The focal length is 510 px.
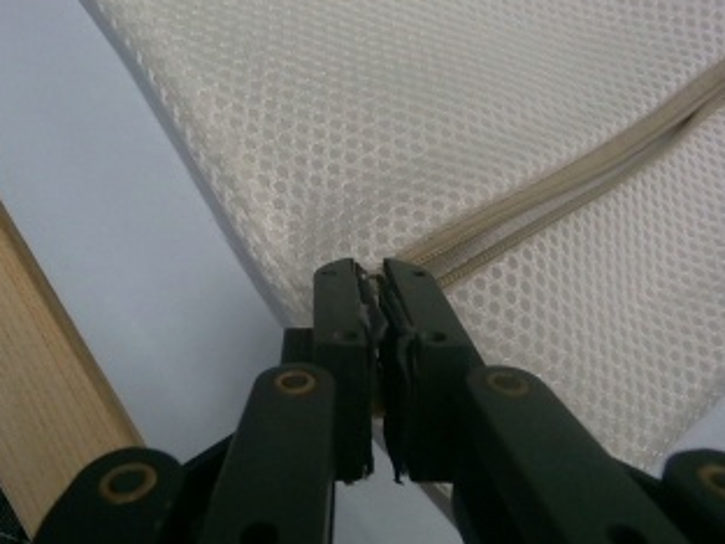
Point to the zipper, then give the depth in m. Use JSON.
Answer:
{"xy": [589, 170], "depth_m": 0.142}

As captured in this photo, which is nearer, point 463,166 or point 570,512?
point 570,512

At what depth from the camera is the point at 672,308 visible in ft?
0.44

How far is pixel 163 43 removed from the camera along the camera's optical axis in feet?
0.36

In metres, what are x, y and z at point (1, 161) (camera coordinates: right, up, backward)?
(-0.087, 0.027, -0.115)

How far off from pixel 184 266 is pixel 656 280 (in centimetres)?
12.2

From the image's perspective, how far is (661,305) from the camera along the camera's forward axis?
135 mm

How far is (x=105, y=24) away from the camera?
125mm

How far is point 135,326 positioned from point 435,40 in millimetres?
110

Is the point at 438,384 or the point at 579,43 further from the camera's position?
the point at 579,43

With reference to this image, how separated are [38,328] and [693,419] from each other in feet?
0.53

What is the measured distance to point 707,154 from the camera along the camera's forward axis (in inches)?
6.51

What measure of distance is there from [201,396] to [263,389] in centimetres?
5.2

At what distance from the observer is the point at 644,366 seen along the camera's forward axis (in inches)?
4.81

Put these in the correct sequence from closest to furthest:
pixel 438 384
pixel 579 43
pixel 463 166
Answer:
pixel 438 384 < pixel 463 166 < pixel 579 43

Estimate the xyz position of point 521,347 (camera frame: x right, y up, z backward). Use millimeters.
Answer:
(35, -17, -114)

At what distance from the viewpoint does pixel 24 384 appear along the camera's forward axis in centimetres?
11.8

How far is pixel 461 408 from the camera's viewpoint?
0.241ft
